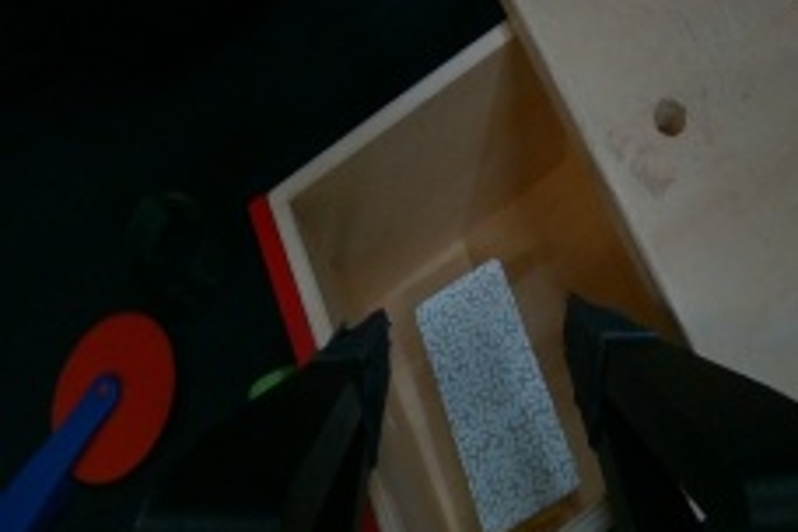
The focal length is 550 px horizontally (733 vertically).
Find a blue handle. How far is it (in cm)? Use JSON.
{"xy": [54, 467], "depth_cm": 23.7}
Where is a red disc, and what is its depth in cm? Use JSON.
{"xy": [124, 383], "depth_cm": 25.2}
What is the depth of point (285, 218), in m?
0.165
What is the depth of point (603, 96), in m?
0.156
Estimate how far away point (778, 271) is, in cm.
13.6
